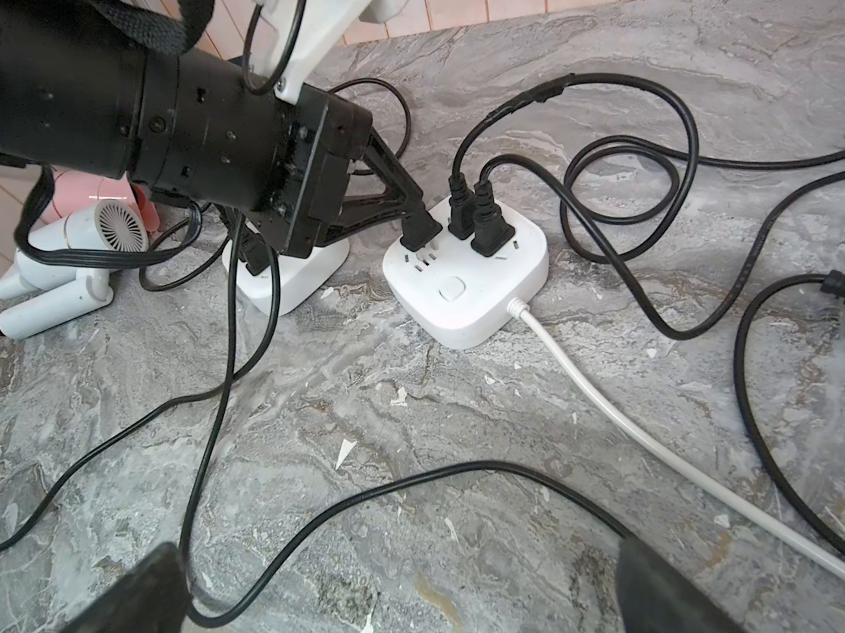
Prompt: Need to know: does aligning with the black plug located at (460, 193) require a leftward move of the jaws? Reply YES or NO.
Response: NO

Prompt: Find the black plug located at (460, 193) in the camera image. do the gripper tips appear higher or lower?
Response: lower

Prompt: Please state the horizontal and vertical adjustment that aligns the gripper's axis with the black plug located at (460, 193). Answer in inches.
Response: 1.4 in right, 1.1 in up

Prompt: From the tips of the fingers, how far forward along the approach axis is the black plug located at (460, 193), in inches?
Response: around 9.3 in

